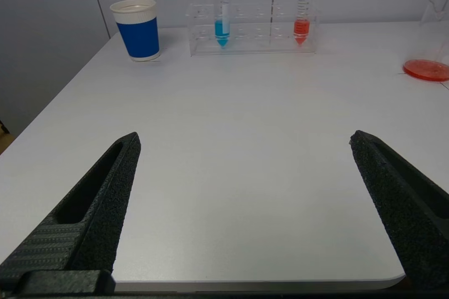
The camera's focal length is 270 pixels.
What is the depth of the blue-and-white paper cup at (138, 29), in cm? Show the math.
Physical span ≈ 6.3 cm
Edges: (120, 31), (157, 28)
Span in the image = √((157 − 120)² + (31 − 28)²) = 37 px
Depth = focal length × physical span / span in the image = 270 × 6.3 / 37 = 46.0 cm
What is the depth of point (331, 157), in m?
0.298
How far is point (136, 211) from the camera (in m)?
0.253
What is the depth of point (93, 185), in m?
0.087
